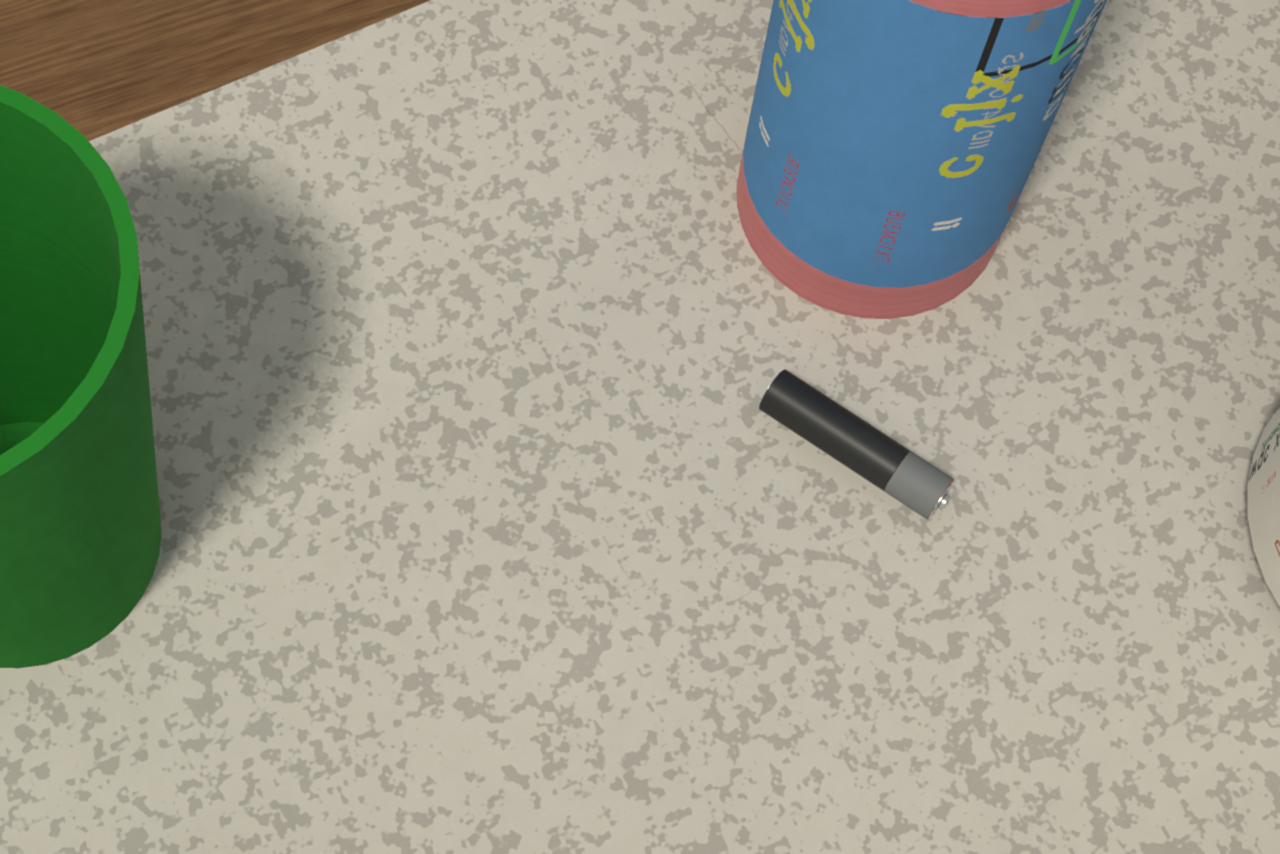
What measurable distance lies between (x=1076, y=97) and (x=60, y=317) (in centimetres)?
24.2

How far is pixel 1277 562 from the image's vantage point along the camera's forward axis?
44.3 cm

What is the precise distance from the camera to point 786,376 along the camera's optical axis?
0.459 m

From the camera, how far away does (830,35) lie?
1.302 feet

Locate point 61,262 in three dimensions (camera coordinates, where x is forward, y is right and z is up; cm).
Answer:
(39.1, -10.6, 3.0)

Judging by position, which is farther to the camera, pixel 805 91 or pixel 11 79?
pixel 11 79

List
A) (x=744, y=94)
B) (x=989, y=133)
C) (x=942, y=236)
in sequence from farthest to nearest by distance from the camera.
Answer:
(x=744, y=94)
(x=942, y=236)
(x=989, y=133)

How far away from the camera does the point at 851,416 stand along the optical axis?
457 millimetres

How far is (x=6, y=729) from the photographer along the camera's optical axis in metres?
0.426

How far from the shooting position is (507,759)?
0.431 m

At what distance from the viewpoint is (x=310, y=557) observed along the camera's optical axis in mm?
446

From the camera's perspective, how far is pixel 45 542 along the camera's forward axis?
366 mm

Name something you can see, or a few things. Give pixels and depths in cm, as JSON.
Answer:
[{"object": "battery", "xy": [856, 444], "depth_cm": 45.4}]

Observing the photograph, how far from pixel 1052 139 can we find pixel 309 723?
219mm

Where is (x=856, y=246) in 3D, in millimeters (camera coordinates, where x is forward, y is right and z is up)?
(450, 46, 38)

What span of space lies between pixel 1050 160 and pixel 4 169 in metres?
0.243

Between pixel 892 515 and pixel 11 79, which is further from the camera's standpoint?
pixel 11 79

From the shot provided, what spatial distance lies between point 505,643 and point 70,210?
5.09 inches
